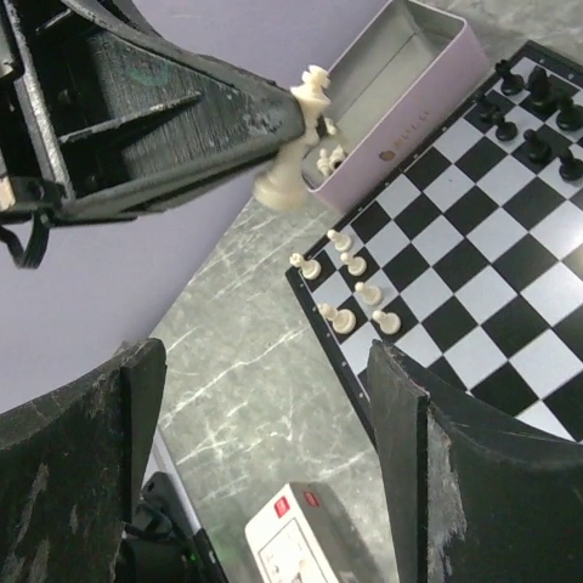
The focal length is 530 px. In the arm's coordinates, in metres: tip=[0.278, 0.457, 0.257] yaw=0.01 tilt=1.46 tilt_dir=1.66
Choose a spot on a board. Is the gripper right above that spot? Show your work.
Board: at (560, 322)
Going straight down, the gripper lands at: (531, 489)
Offset right in the image ≈ 0.042 m
Offset up in the image ≈ 0.090 m
Image right, in the arm's axes = (cos(yaw), sin(yaw)) = (cos(0.01), sin(0.01)) = (1.000, 0.010)
Image up, in the arm's axes = (-sin(yaw), cos(yaw)) = (-0.010, 1.000)
Move = offset right × image right + offset up × image up = 0.042 × (1.000, 0.010) + 0.090 × (-0.010, 1.000) = (0.041, 0.090) m
Target = tip + move = (0.278, 0.457) + (0.041, 0.090) = (0.319, 0.547) m
Length of the move = √(0.041² + 0.090²) = 0.099 m
Lined up (within 0.02 m)? 0.099 ≥ 0.02, so no
